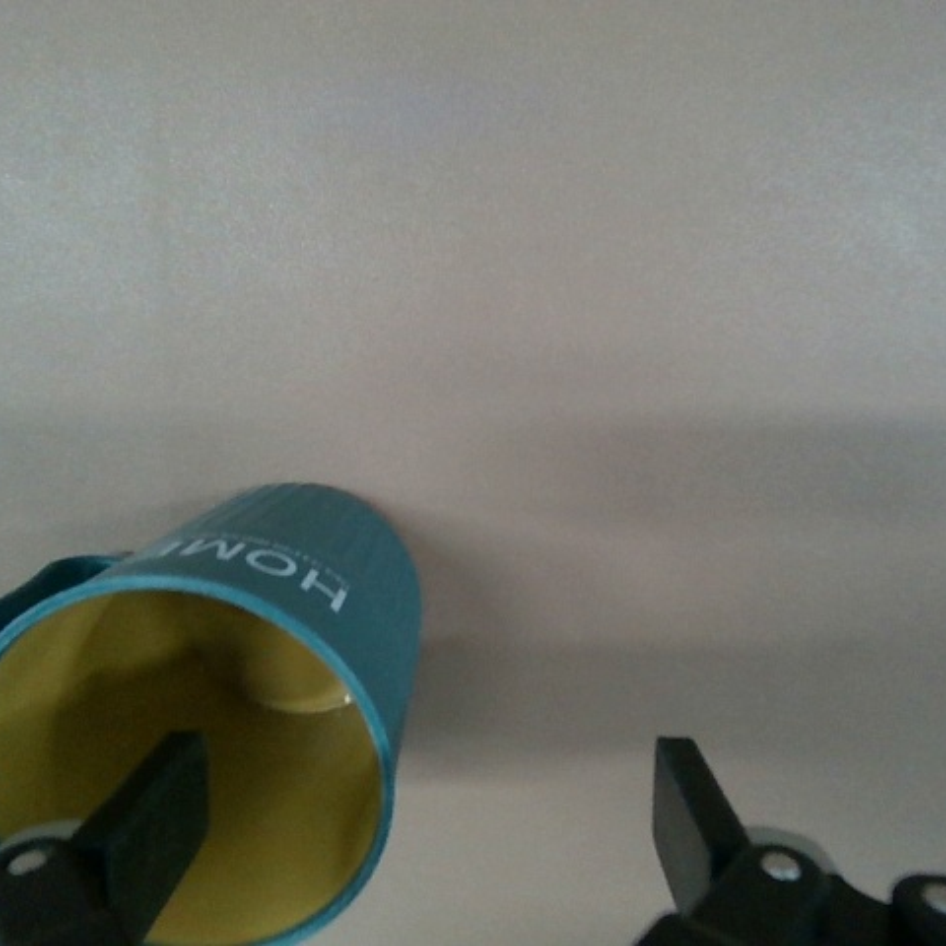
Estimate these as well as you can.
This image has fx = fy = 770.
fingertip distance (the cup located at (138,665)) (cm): 9.6
